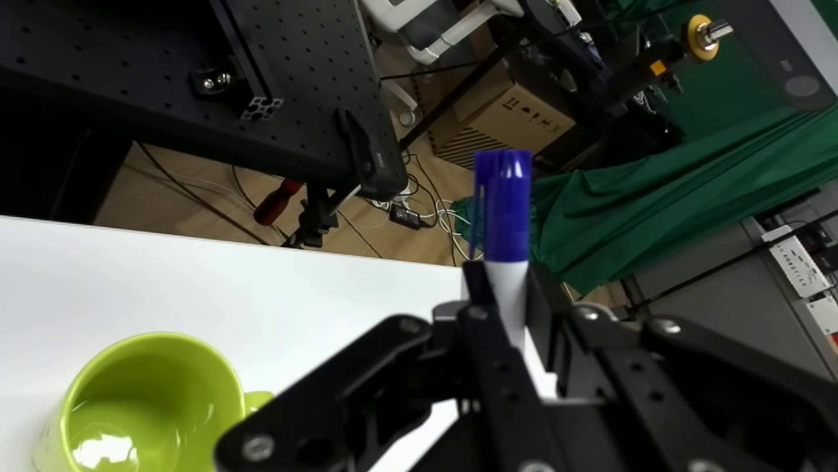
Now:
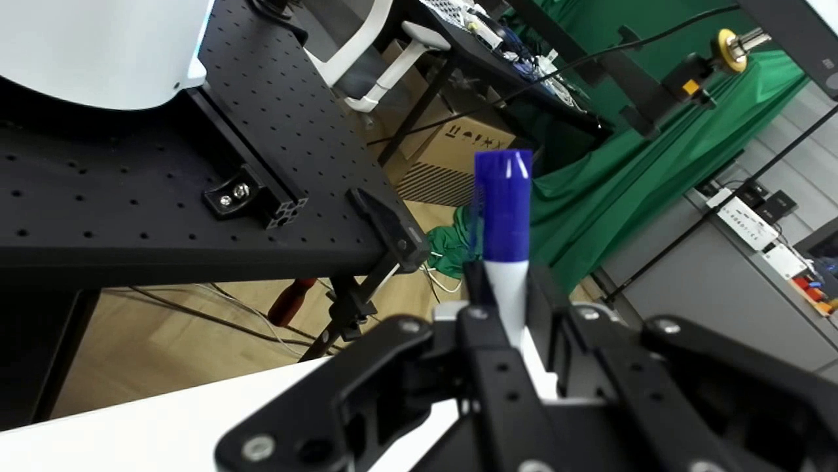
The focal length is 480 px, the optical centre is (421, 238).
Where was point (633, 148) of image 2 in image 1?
[693, 161]
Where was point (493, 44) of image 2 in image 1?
[572, 22]
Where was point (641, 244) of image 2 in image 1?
[681, 262]
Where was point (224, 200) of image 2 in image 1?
[207, 83]
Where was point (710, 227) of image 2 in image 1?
[758, 261]
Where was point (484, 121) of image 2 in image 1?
[547, 101]
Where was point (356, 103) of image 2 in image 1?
[417, 54]
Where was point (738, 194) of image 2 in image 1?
[799, 234]
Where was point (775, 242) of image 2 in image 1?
[825, 293]
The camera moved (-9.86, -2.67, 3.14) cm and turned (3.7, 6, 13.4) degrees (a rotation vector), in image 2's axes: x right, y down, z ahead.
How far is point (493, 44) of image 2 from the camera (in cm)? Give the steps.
Same point in image 1: (572, 22)
Lens distortion: small
With the camera's turn undone = (572, 22) rotated by (-3.7, -6, -13.4) degrees = (468, 40)
Disparity in x = 468 - 493 = -25 px
Pixels from centre = 468 - 421 = 47 px
Depth = (focal length * move right - pixels from centre * move ahead) / disparity = (480 * (-9.86) - 47 * 3.14) / (-25) = (-4732.8 - 147.58) / (-25) = -4880.38 / (-25) = 195.2 cm
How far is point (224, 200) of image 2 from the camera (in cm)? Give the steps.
Same point in image 1: (207, 83)
Lens distortion: small
With the camera's turn undone = (207, 83) rotated by (-3.7, -6, -13.4) degrees = (119, 170)
Disparity in x = 119 - 224 = -105 px
Pixels from centre = 119 - 421 = -302 px
Depth = (focal length * move right - pixels from centre * move ahead) / disparity = (480 * (-9.86) - (-302) * 3.14) / (-105) = (-4732.8 - (-948.28)) / (-105) = -3784.52 / (-105) = 36.0 cm
